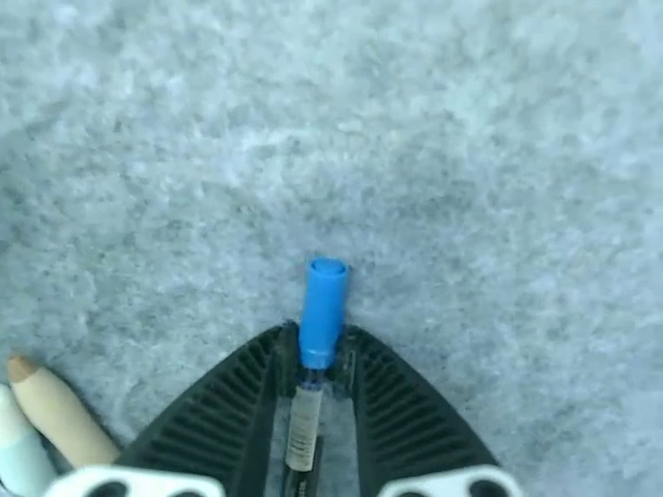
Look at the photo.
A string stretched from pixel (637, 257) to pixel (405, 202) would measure 56 mm.
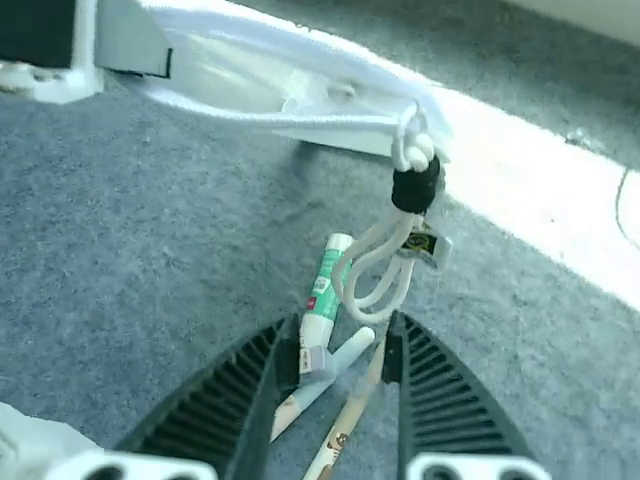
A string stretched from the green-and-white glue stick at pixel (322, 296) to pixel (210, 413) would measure 194 mm.
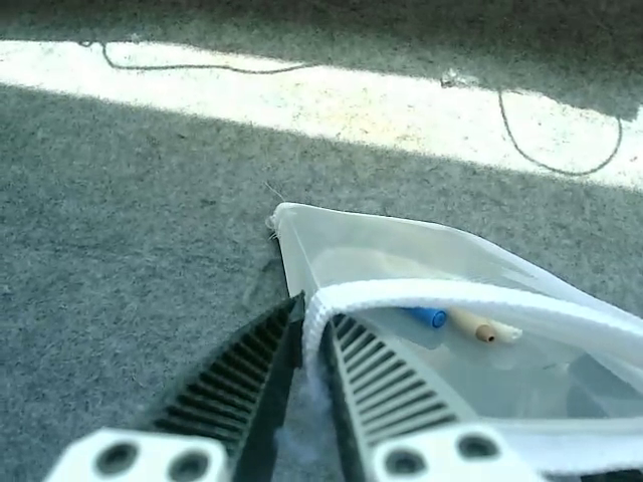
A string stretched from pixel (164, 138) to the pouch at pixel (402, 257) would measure 190 mm.
